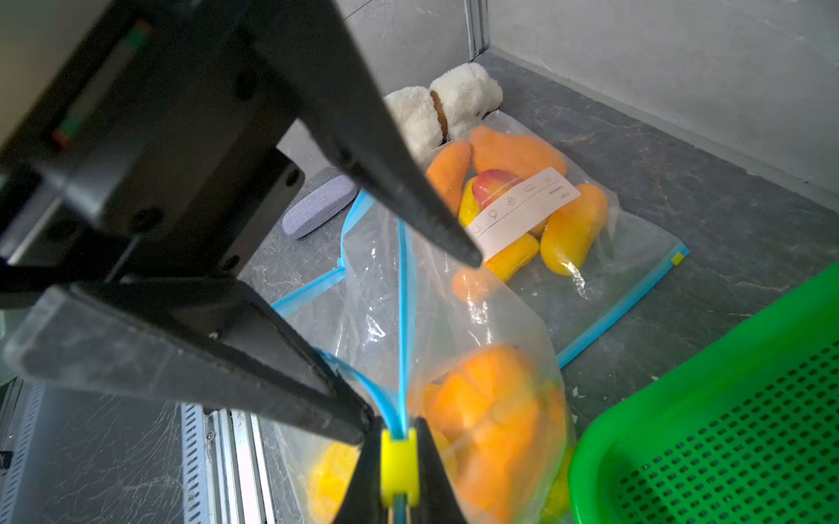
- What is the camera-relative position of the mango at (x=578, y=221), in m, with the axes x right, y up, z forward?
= (0.205, 0.046, 0.344)
